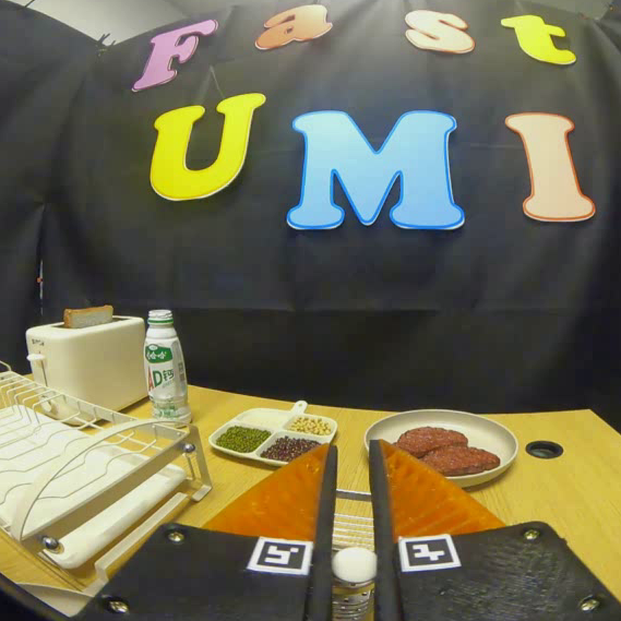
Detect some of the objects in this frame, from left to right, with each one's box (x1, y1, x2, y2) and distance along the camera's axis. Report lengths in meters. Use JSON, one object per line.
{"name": "white toaster", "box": [26, 317, 147, 410], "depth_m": 0.441}
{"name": "bread slice", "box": [63, 304, 114, 329], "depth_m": 0.493}
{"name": "white plastic bottle", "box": [144, 310, 191, 423], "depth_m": 0.457}
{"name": "yellow letter U", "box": [150, 93, 266, 201], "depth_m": 0.726}
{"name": "white divided tray", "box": [208, 408, 338, 467], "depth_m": 0.526}
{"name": "blue letter M", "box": [287, 111, 465, 229], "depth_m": 0.692}
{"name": "white round plate", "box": [365, 409, 518, 487], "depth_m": 0.479}
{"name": "brown sausage", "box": [395, 426, 468, 457], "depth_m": 0.452}
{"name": "brown sausage", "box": [422, 445, 501, 476], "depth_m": 0.395}
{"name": "pink letter I", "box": [505, 112, 596, 222], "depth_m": 0.659}

